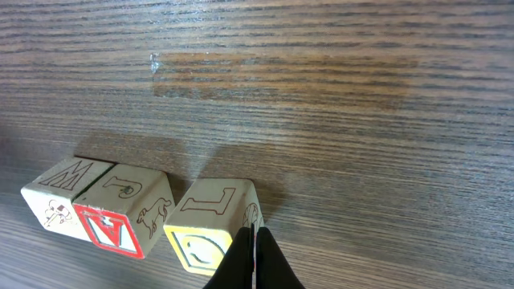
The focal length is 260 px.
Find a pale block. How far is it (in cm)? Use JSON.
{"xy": [218, 208], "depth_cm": 10.2}
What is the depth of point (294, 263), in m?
0.138
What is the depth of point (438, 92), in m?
0.078
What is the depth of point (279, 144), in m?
0.102
